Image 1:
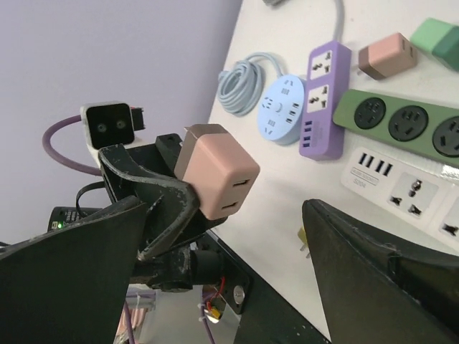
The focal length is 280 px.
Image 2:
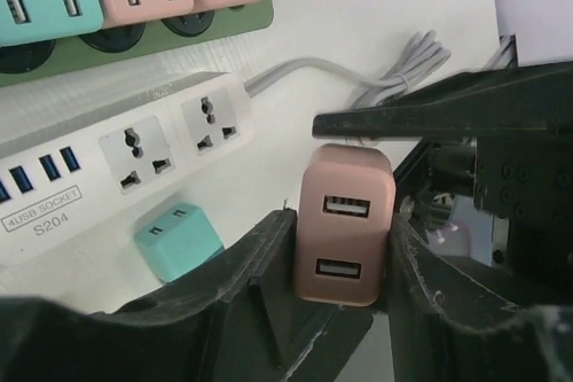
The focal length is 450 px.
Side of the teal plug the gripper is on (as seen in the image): right
